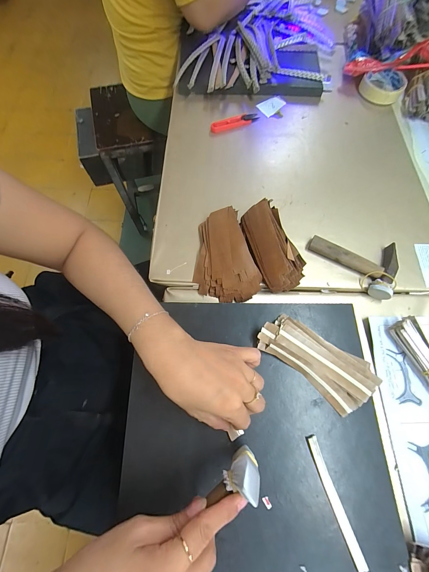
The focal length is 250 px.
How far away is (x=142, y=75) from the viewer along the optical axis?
0.622 metres

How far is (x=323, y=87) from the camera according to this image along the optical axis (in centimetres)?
50.4

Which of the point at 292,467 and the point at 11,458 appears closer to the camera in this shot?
the point at 292,467

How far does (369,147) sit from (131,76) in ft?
2.025

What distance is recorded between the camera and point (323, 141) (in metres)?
0.474

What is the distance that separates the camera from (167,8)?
0.516 meters

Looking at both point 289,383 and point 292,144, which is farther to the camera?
point 292,144

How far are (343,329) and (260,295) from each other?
123 millimetres

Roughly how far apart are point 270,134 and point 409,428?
525 mm

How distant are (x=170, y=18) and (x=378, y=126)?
20.35 inches

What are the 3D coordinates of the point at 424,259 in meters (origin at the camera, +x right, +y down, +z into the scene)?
(0.342, -0.043, 0.393)

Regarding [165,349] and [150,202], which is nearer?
[165,349]

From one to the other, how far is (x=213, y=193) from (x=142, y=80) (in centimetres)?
45.6

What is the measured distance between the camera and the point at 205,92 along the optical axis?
1.616 ft

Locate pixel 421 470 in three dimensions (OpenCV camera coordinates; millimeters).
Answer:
(251, 223, 302)

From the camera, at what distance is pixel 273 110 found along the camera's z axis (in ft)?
1.614

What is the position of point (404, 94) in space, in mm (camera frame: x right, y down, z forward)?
(397, -399, 495)

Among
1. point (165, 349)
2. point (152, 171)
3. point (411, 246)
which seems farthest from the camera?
point (152, 171)

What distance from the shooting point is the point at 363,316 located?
1.223 ft

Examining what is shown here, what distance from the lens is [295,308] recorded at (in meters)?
0.350

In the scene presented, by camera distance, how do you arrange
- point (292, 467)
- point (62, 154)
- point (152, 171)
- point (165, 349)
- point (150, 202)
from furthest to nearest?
point (62, 154) → point (150, 202) → point (152, 171) → point (292, 467) → point (165, 349)

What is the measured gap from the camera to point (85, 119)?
2.772 ft

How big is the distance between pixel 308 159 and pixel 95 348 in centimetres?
49.4
